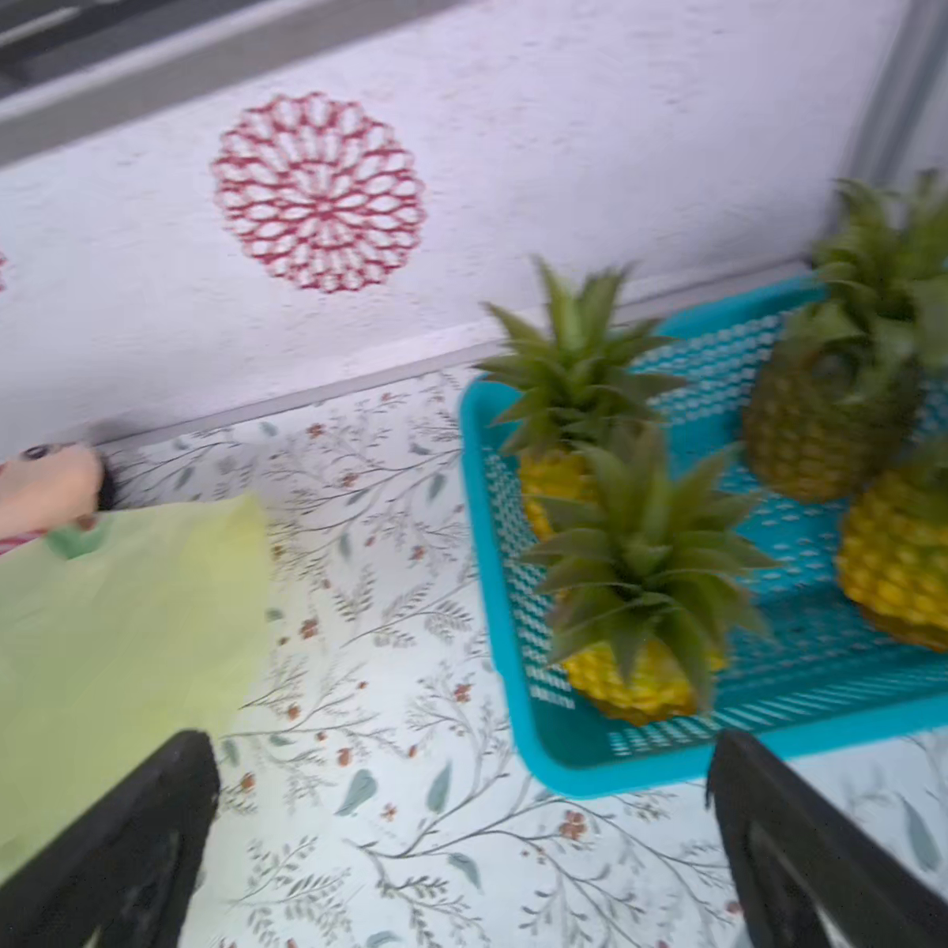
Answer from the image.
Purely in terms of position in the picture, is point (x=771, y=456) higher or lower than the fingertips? Point (x=771, y=456) is higher in the picture.
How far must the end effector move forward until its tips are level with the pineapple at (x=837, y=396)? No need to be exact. It's 23cm.
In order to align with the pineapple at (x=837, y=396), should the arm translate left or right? Right!
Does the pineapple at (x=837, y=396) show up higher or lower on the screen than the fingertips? The pineapple at (x=837, y=396) is higher in the picture.
